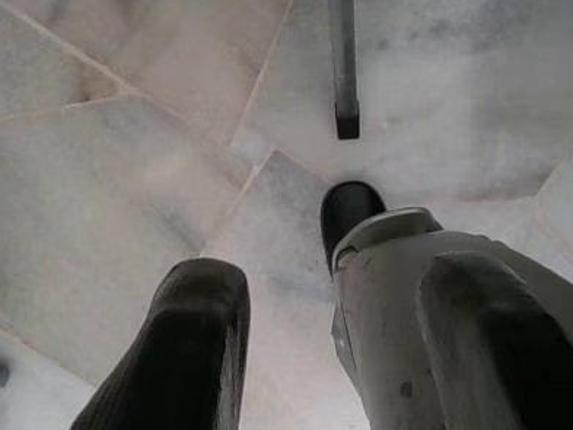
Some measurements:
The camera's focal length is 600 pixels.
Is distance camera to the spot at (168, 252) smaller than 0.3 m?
No.
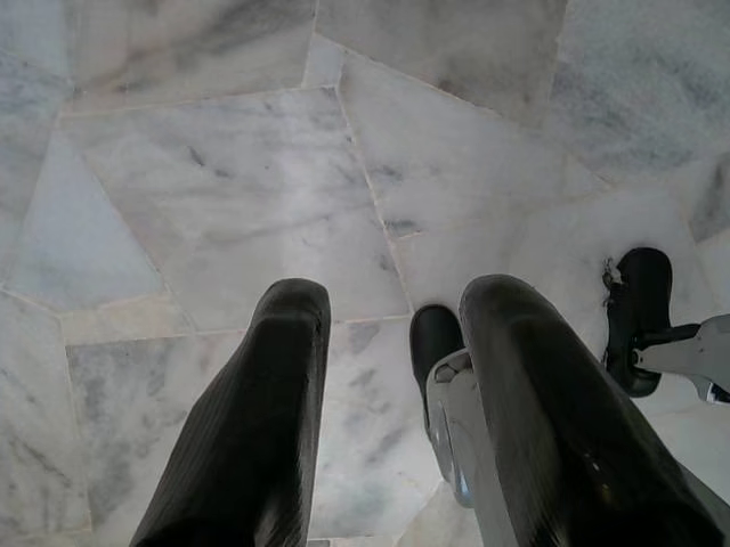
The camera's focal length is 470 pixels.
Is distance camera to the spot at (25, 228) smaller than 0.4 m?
No.
